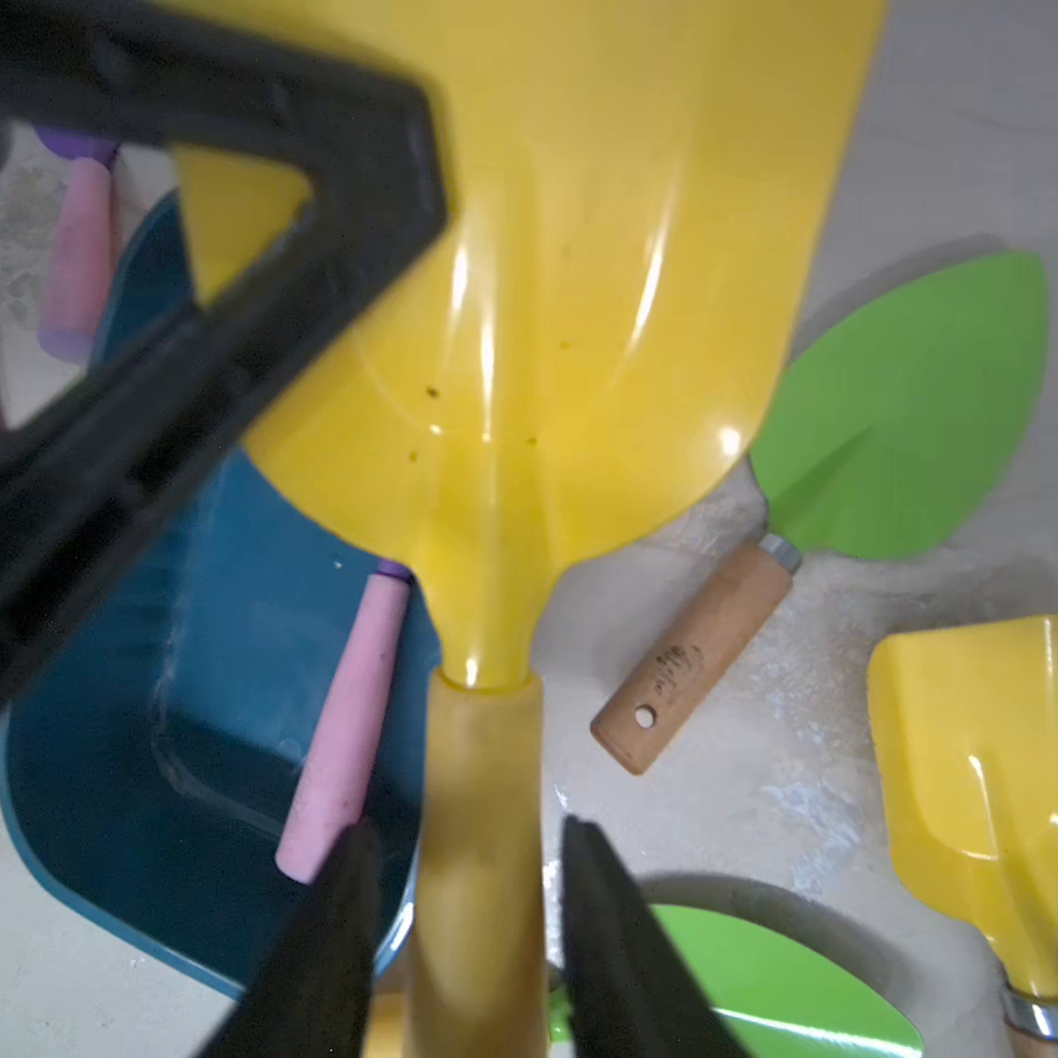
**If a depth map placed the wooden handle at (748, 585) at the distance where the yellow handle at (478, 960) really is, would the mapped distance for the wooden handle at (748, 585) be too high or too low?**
Too low

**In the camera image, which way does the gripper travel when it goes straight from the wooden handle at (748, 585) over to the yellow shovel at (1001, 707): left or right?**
Right

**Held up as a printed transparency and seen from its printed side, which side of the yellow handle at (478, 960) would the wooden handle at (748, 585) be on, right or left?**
Right

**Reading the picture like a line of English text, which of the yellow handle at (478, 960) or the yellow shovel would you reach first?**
The yellow handle

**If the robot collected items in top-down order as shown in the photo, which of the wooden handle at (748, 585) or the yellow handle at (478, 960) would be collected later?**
The yellow handle

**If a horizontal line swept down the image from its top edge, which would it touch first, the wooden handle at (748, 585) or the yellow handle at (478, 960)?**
The wooden handle

